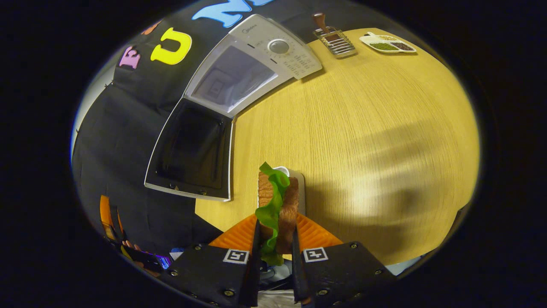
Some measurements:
> Which object, the surface at column 201, row 137 or the surface at column 357, row 217, has more distance to the camera?
surface at column 201, row 137
> what depth is the surface at column 261, row 164 at
[cm] Number only.
32.4
> depth of the surface at column 165, row 112
[cm] Number only.
76.0
> Order the surface at column 240, row 161 and the surface at column 311, row 114 by distance to the camera: which is closest?
surface at column 311, row 114
> Give me the depth of the surface at column 289, row 247. [cm] Number only.
9.5
> How far is the surface at column 165, row 112 from the surface at column 261, row 164, in cm? Number only.
101.1
> Give an estimate of the distance between the surface at column 201, row 137 and the surface at column 311, row 114. [cm] Number only.
31.2
> Distance, the surface at column 357, row 217 to the surface at column 289, row 247, in cm? Number only.
12.0
